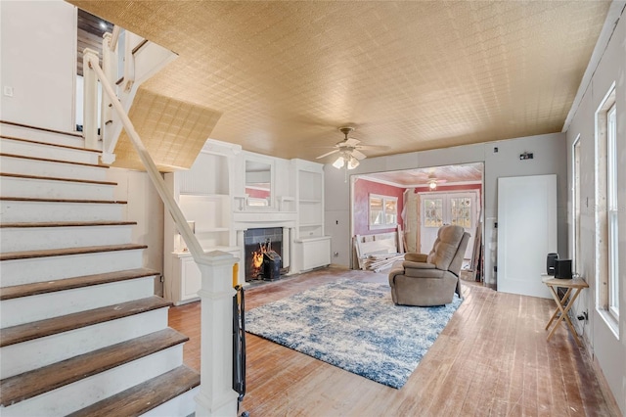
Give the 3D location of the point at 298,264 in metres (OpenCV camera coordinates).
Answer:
(-0.31, 1.24, 6.52)

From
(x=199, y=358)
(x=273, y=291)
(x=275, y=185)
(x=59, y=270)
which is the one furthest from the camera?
(x=275, y=185)

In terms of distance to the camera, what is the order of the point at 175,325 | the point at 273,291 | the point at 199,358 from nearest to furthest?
the point at 199,358
the point at 175,325
the point at 273,291

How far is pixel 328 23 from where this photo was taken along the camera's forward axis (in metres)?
1.97

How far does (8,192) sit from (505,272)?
624 centimetres

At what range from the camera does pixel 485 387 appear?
7.43 ft

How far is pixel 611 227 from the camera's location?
2.33 meters

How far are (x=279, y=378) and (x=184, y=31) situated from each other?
273cm

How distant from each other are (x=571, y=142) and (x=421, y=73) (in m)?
2.92

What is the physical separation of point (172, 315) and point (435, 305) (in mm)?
3585

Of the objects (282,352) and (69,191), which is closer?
(69,191)

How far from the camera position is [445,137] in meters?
4.96

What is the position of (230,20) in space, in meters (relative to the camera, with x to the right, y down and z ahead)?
(-0.55, -1.25, 1.95)

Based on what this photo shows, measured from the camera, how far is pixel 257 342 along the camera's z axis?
3.08 metres

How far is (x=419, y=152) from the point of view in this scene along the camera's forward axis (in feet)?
19.9

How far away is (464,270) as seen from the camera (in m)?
6.23

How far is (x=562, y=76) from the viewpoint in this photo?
2.76 m

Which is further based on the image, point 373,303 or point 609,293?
point 373,303

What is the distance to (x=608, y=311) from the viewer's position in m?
2.34

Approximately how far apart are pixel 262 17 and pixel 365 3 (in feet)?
2.16

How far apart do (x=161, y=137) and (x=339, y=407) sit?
333 centimetres

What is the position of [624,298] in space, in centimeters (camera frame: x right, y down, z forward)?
(189, 54, 179)

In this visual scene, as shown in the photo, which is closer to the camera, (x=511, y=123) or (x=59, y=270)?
(x=59, y=270)
